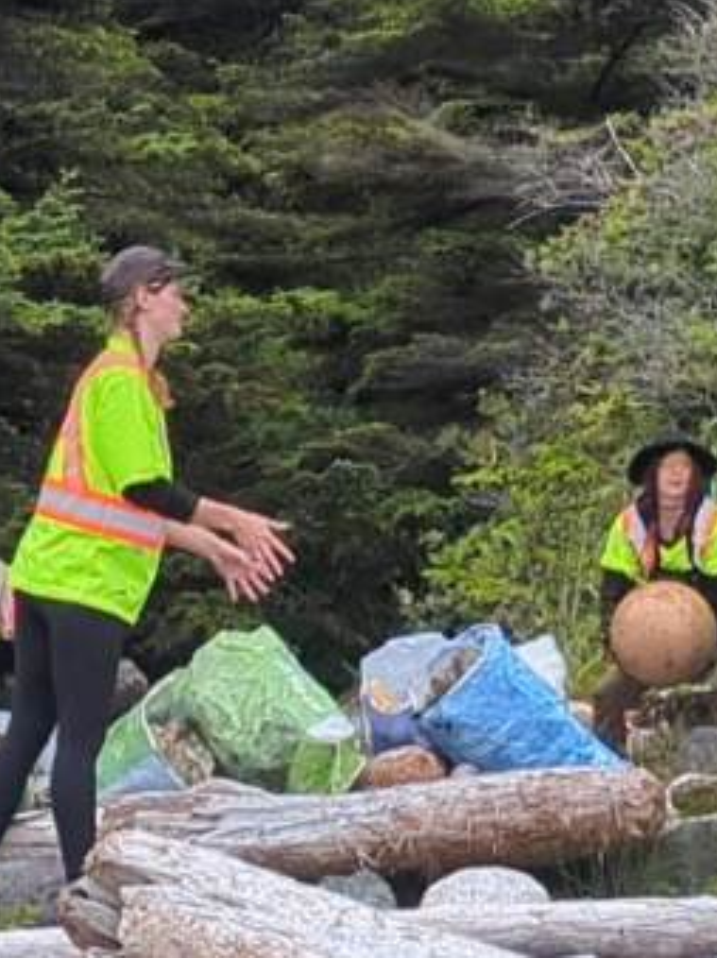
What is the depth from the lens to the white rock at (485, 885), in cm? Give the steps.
Edges: (421, 895), (548, 891)
Actual size parallel to the image plane ≈ 31.2 cm
Apparent size = sqrt((548 - 421)^2 + (895 - 891)^2) = 127 px
Focal length ≈ 5380 px
Depth = focal length * actual size / apparent size = 5380 * 31.2 / 127 = 1321.7 cm
